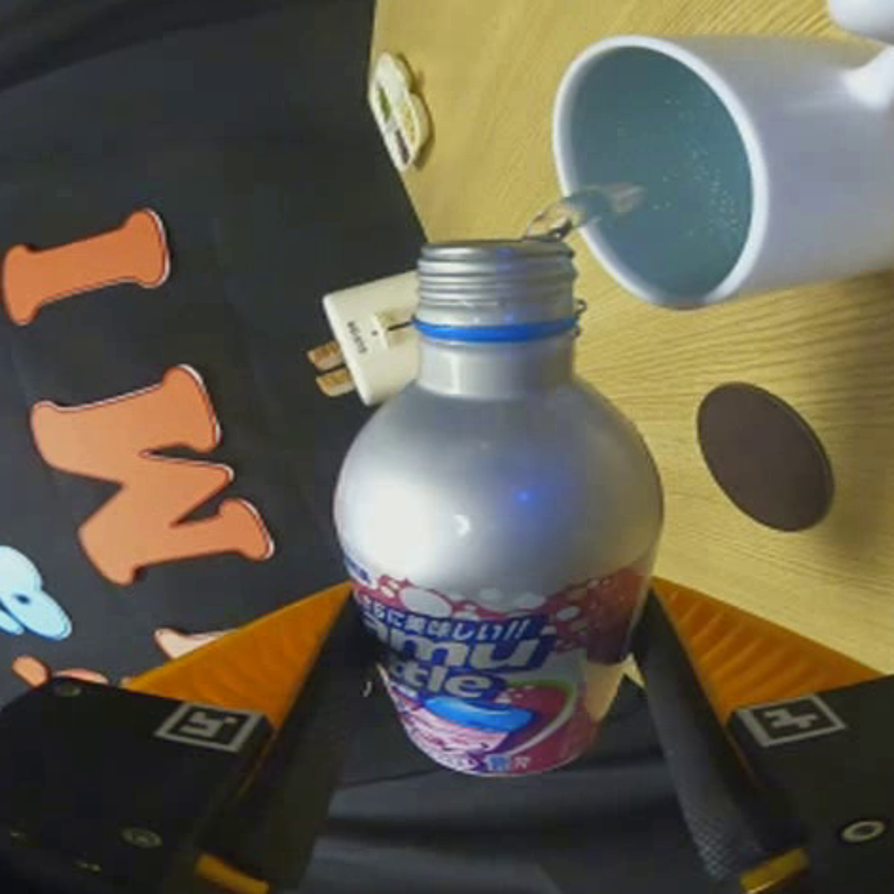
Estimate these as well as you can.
Next, the distance between the white cup at pixel (815, 161) and the small dark round coaster at pixel (764, 455). Reply in plain English.
My estimate is 173 millimeters.

How far should the jaws open to grab the bottle at pixel (495, 502)? Reply in plain English.
Looks like 58 millimeters.

Which of the white cup at pixel (815, 161) and the small dark round coaster at pixel (764, 455) is the camera farther from? Reply in plain English.
The more distant is the small dark round coaster.

